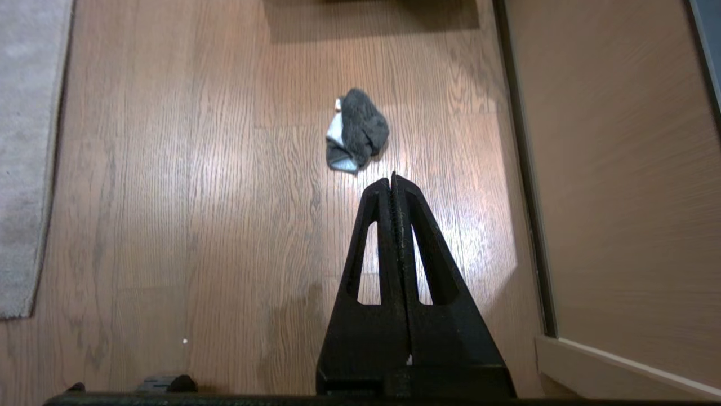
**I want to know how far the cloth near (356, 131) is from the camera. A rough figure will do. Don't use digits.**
sixty-four centimetres

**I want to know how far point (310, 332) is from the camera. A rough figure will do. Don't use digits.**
sixty-three centimetres

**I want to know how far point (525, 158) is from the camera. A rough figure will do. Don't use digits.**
sixty-five centimetres

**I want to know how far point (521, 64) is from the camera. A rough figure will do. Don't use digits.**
sixty-four centimetres

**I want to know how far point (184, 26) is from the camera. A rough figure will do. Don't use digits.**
seventy-seven centimetres

